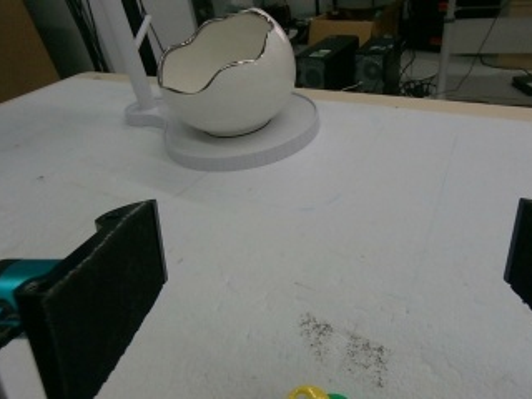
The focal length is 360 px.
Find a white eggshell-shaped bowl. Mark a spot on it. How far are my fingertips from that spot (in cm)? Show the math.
Where the fingertips would meet: at (324, 220), depth ≈ 11.2 cm
White eggshell-shaped bowl: at (226, 73), depth ≈ 29.5 cm
Ahead = object depth − fingertip depth = 29.5 − 11.2 = 18.3 cm
Right of the fingertips ≈ -6.5 cm
Down from the fingertips ≈ -10.9 cm
Total distance = √(ahead² + right² + down²) = √(18.3² + (-6.5)² + (-10.9)²) = 22.3 cm
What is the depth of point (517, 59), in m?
2.12
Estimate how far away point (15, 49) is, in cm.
145.0
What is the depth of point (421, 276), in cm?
21.5
